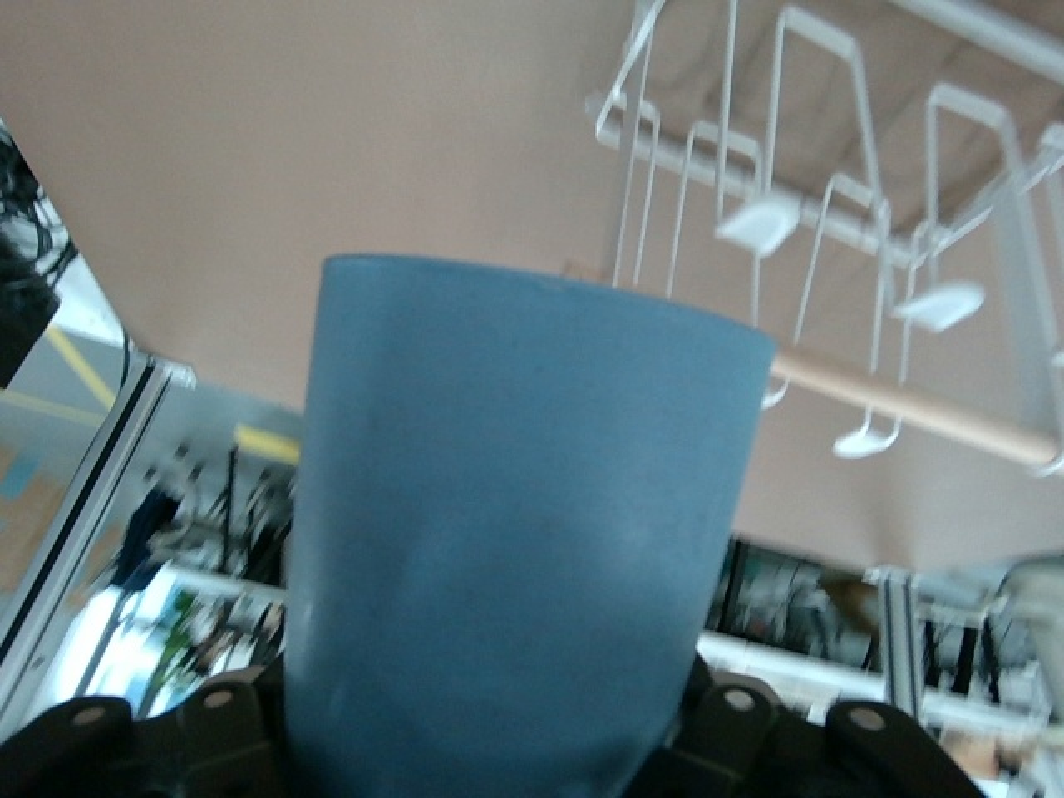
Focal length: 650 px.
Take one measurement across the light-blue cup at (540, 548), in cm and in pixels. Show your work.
Actual span ~ 7.4 cm
Edges: (296, 518), (718, 570)
Span in pixels = sqrt((718 - 296)**2 + (570 - 518)**2) = 425 px
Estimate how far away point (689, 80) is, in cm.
34.5
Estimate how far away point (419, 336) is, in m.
0.09
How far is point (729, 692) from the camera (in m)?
0.11
